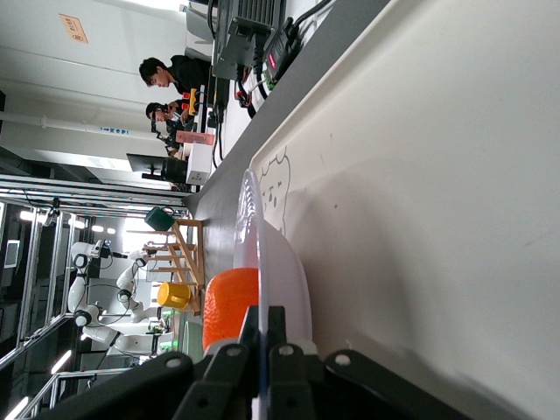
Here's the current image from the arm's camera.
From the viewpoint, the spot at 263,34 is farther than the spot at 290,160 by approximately 12.5 centimetres.
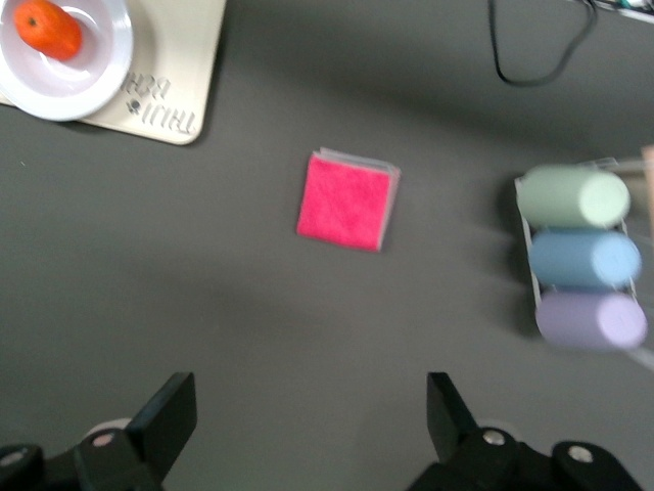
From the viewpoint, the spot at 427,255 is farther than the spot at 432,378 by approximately 42.9 centimetres.
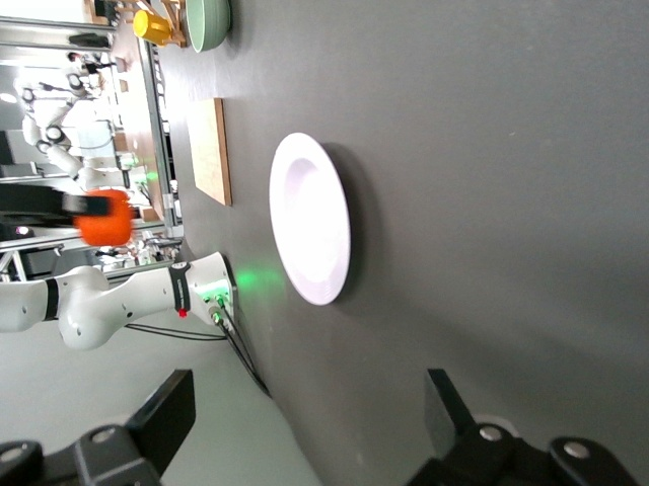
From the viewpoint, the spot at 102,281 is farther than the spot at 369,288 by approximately 48.3 centimetres.
